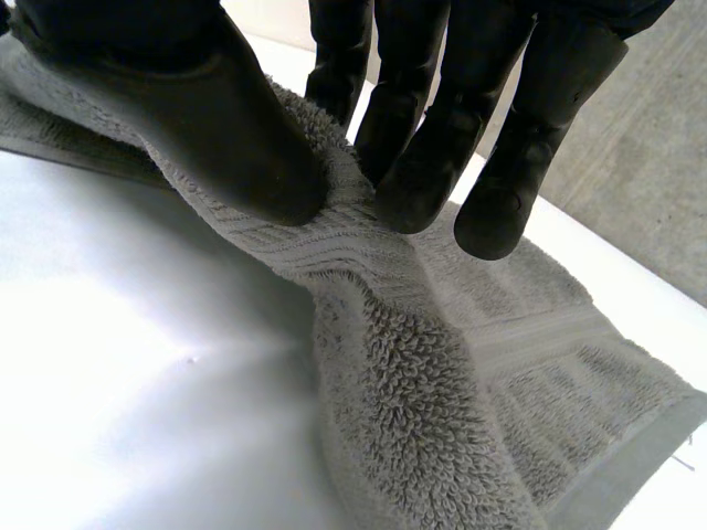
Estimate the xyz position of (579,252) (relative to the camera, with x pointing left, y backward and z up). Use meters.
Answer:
(-0.270, -0.509, 0.011)

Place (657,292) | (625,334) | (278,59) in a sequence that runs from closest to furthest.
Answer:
(625,334), (657,292), (278,59)

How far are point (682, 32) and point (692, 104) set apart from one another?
0.084 metres

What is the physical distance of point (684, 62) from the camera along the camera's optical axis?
0.507 m

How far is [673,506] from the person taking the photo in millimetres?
229

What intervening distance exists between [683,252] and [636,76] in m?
0.227

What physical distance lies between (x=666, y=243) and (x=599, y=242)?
0.075 m

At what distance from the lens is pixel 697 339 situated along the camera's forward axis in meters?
0.433

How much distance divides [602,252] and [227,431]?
533 millimetres

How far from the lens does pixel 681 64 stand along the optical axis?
510mm

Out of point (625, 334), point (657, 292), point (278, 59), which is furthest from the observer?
point (278, 59)

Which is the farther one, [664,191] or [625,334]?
[664,191]

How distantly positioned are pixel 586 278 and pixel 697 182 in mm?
208

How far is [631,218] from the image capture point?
56.4cm

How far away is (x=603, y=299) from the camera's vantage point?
1.396ft

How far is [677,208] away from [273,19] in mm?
699

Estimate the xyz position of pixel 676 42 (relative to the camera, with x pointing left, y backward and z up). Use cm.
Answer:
(-38.6, -51.0, 25.9)

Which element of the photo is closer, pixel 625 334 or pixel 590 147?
pixel 625 334

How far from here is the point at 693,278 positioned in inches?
20.67

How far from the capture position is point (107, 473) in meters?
0.132

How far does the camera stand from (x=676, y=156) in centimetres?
52.3

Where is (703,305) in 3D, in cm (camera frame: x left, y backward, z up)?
(-42.6, -51.9, -5.3)
